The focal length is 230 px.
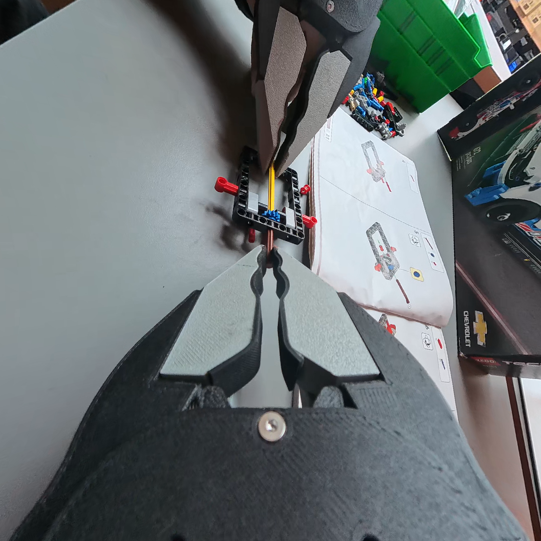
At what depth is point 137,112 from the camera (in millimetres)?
169

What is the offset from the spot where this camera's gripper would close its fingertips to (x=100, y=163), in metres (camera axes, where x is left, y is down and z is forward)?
(0.110, -0.055, -0.006)

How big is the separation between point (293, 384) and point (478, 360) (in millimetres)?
246

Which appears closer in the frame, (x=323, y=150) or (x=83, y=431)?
(x=83, y=431)

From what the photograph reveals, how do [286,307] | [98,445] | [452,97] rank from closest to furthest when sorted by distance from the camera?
[98,445], [286,307], [452,97]

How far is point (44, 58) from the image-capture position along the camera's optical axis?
0.491 ft

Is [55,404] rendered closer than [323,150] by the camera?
Yes

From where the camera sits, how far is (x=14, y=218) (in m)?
0.119

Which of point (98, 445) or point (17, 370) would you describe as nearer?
point (98, 445)

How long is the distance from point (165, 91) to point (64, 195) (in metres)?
0.121

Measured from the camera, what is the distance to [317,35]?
6.85 inches

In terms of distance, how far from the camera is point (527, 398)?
30.8 centimetres

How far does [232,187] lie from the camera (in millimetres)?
164

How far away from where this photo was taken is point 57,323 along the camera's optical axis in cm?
11.5

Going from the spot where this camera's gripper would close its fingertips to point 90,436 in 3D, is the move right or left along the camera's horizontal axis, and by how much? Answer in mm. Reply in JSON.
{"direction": "left", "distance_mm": 40}

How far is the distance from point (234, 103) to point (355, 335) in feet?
0.786

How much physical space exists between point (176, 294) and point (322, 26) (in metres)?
0.218

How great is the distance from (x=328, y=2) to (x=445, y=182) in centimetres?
36.9

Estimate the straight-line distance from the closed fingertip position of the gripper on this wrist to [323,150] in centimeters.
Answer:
17.4

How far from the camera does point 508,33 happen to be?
215.8 cm

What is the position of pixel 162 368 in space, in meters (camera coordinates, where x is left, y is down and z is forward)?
(0.031, 0.028, 0.066)

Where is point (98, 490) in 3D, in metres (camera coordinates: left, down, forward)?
(0.031, 0.040, 0.041)

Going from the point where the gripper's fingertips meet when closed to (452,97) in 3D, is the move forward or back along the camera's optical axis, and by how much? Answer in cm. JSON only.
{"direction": "forward", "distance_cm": 44.1}

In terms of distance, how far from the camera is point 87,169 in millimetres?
142

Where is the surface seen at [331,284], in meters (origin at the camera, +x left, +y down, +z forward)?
(-0.051, 0.012, 0.192)

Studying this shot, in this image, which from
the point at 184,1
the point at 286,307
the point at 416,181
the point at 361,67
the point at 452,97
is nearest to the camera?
the point at 286,307

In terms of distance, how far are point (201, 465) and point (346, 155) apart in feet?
1.029
